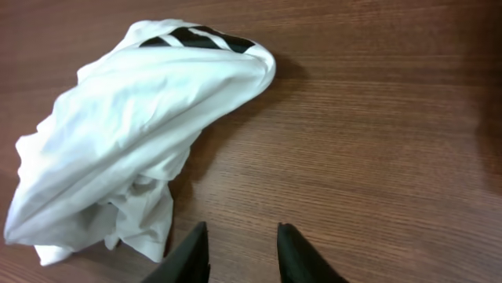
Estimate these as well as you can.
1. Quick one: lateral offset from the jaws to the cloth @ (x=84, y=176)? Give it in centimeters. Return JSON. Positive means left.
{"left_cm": 15.5}
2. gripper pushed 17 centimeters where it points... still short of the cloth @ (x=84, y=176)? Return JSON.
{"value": false}
